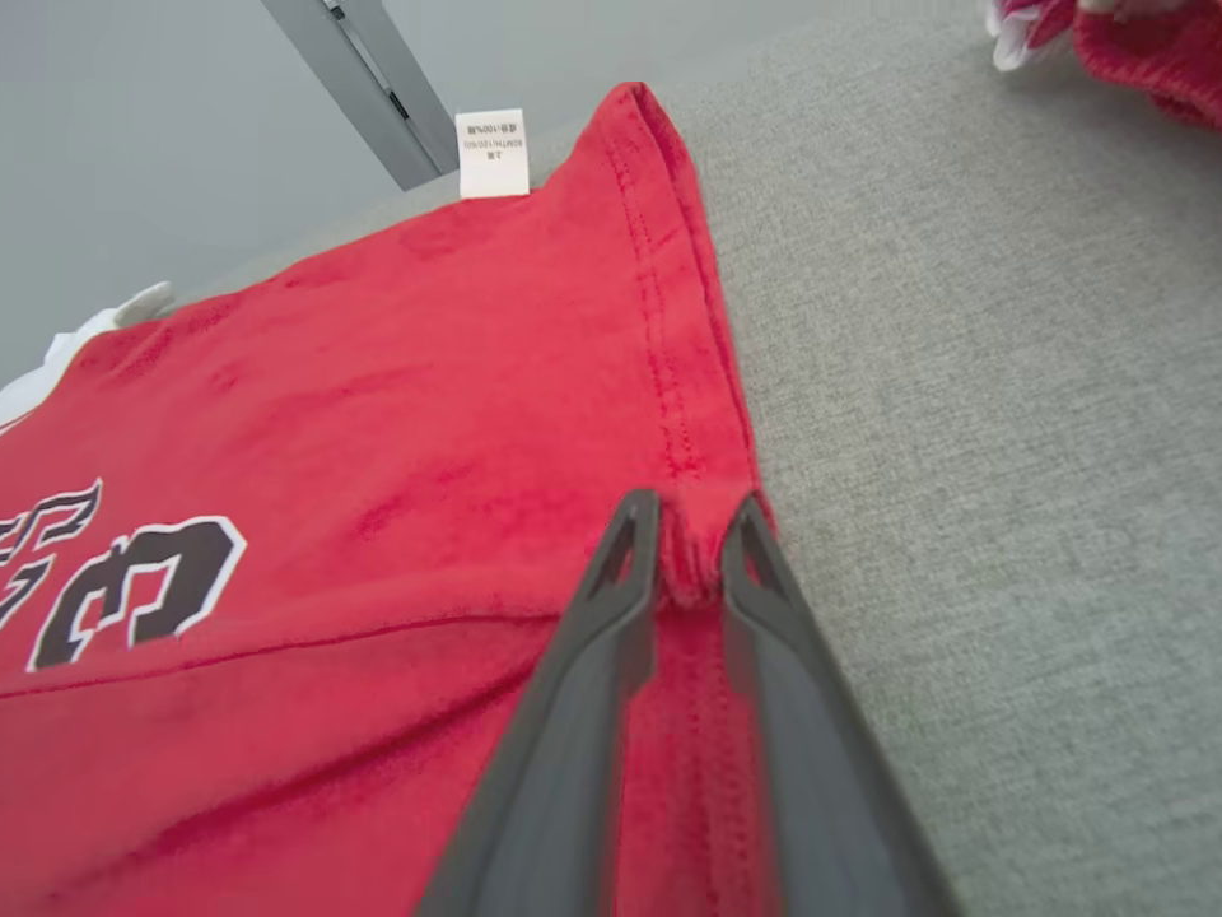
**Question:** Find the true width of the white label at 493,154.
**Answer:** 2.5 cm

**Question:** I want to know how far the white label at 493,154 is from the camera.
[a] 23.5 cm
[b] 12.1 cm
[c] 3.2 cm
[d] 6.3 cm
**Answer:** a

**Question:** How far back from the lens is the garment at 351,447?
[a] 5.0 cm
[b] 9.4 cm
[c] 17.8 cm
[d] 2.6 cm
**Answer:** c

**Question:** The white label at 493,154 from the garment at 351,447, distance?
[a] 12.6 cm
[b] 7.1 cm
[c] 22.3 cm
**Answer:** a

